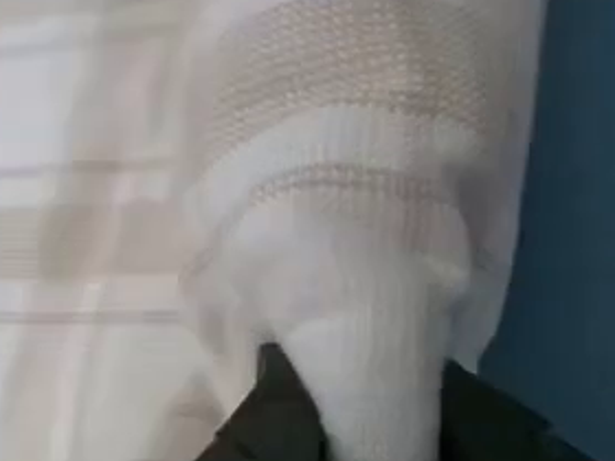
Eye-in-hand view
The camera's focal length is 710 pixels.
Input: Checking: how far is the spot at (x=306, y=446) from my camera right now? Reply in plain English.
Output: Depth: 7.1 cm.
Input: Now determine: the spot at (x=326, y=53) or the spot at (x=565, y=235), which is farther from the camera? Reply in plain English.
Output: The spot at (x=565, y=235) lies farther out.
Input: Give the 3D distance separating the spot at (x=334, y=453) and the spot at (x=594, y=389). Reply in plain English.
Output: That's roughly 6.8 cm.
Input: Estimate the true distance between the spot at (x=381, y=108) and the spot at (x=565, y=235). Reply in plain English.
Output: They're about 5.5 cm apart.
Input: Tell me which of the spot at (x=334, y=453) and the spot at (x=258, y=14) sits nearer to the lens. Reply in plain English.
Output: The spot at (x=334, y=453), I think.
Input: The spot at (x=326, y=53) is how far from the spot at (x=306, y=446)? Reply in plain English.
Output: ~6.4 cm
